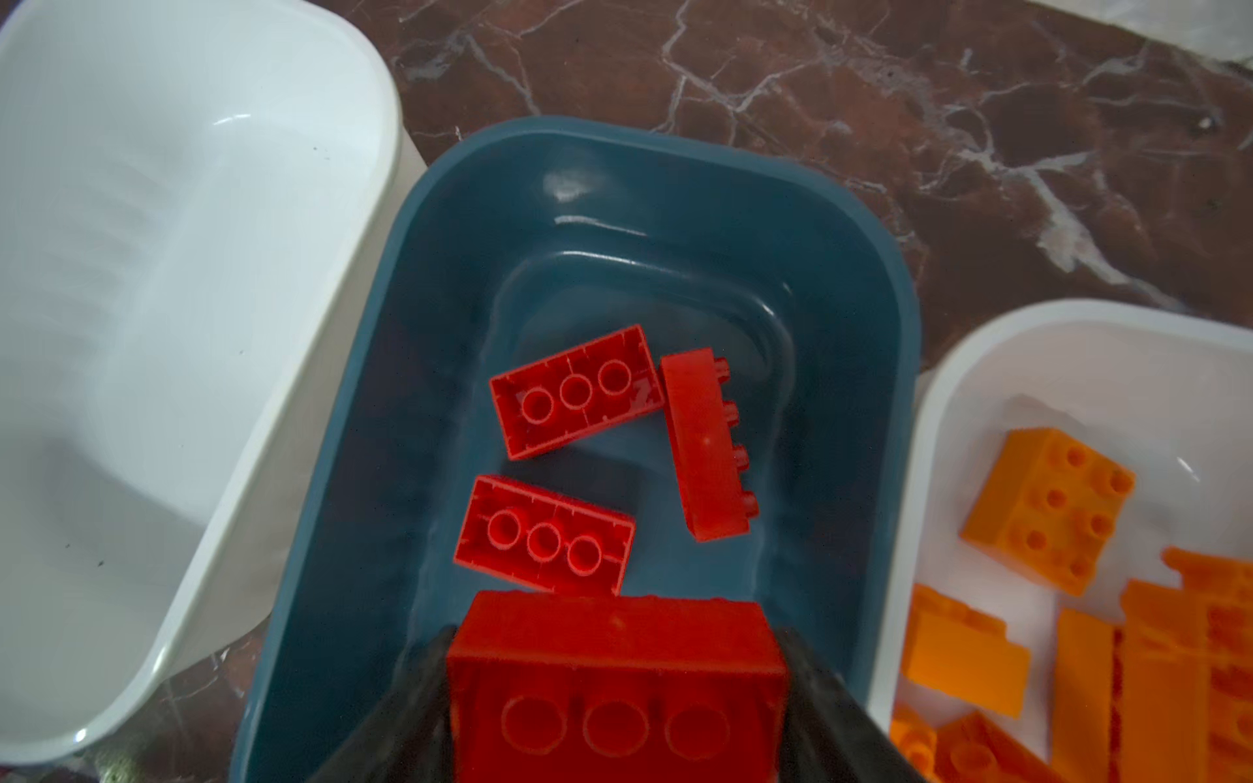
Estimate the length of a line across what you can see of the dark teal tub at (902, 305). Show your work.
Actual span ≈ 16.7 cm
Edges: (324, 437), (895, 532)
Span in the image = sqrt((895 - 324)^2 + (532 - 437)^2) = 579 px
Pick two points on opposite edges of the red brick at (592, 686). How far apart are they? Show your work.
Actual span ≈ 5.5 cm
Edges: (449, 686), (789, 686)
Span in the image = 789 - 449 = 340 px
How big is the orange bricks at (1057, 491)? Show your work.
Actual span ≈ 4.8 cm
Edges: (1021, 569), (1081, 443)
Span in the image = sqrt((1081 - 1021)^2 + (569 - 443)^2) = 140 px
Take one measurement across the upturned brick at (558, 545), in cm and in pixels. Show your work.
Actual span ≈ 6.4 cm
Edges: (465, 516), (625, 566)
Span in the image = sqrt((625 - 465)^2 + (566 - 516)^2) = 168 px
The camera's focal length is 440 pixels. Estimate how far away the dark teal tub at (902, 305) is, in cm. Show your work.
Depth = focal length * actual span / span in the image = 440 * 16.7 / 579 = 12.7 cm
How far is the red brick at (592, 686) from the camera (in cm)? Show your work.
Depth = focal length * actual span / span in the image = 440 * 5.5 / 340 = 7.1 cm
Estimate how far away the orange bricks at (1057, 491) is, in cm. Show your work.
Depth = focal length * actual span / span in the image = 440 * 4.8 / 140 = 15.1 cm
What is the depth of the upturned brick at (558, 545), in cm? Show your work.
Depth = focal length * actual span / span in the image = 440 * 6.4 / 168 = 16.8 cm
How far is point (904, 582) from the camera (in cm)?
11.8
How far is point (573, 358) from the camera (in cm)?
17.8
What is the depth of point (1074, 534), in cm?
15.8
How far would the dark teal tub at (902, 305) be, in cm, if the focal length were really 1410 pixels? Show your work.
Depth = focal length * actual span / span in the image = 1410 * 16.7 / 579 = 40.7 cm
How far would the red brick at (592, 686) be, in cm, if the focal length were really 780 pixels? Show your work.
Depth = focal length * actual span / span in the image = 780 * 5.5 / 340 = 12.6 cm
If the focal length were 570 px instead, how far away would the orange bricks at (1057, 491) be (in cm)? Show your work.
Depth = focal length * actual span / span in the image = 570 * 4.8 / 140 = 19.5 cm
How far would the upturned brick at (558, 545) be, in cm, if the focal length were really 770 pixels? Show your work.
Depth = focal length * actual span / span in the image = 770 * 6.4 / 168 = 29.3 cm
